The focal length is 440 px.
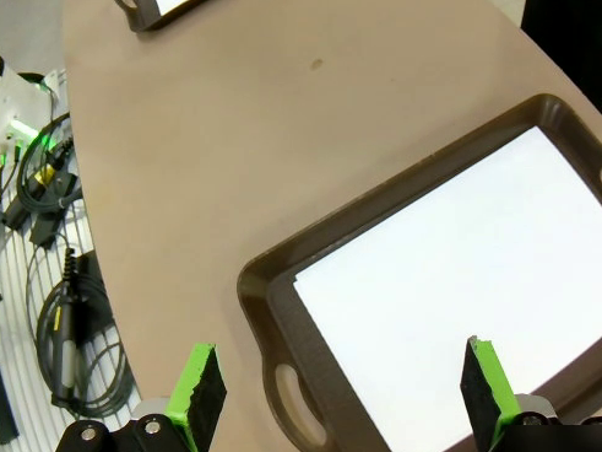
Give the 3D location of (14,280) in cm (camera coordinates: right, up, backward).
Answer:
(-57.8, -11.1, -75.6)

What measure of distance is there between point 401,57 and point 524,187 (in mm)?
214

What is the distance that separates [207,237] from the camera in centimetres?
48.8

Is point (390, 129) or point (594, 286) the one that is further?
point (390, 129)

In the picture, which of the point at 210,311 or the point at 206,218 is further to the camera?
the point at 206,218

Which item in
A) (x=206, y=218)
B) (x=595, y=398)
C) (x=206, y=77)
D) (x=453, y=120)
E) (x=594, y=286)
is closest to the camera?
(x=595, y=398)

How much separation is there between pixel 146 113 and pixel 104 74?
0.479 feet

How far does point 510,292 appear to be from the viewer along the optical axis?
37.3 centimetres

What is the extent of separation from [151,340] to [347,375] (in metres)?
0.22

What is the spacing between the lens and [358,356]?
39.6 cm

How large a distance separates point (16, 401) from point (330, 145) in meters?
0.74

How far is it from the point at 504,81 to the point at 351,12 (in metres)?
0.22

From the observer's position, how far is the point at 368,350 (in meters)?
0.40

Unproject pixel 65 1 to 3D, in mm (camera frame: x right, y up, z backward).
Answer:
(-514, 469, -770)

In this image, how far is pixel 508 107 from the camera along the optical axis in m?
0.44

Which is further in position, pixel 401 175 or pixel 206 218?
pixel 206 218

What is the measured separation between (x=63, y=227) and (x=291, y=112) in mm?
519

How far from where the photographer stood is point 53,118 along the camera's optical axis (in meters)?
0.84

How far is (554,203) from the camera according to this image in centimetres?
38.5

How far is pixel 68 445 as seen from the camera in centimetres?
8.5

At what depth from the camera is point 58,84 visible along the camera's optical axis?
882mm

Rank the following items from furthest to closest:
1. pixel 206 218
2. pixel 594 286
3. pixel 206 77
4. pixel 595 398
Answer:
pixel 206 77 > pixel 206 218 > pixel 594 286 > pixel 595 398

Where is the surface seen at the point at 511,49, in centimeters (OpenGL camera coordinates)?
(24.8, 21.0, -45.6)
